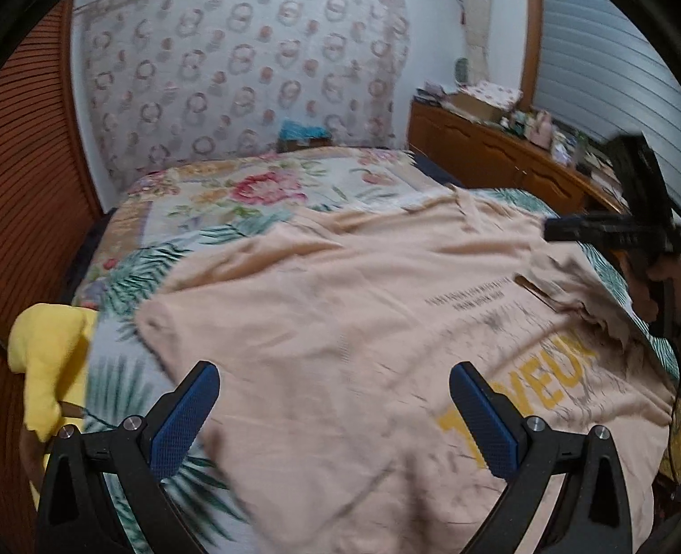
From where this photo was taken, how far away is the point at (123, 413)? Measure in mm. Just the number.
Answer: 132
Which is at less depth: the point at (168, 356) or the point at (316, 135)?
Answer: point at (168, 356)
Which object lies further away from the lens, the point at (253, 408) or the point at (408, 107)?
Answer: point at (408, 107)
Taking 600 mm as the threshold, is the point at (149, 150) beyond it from the camera?
Answer: yes
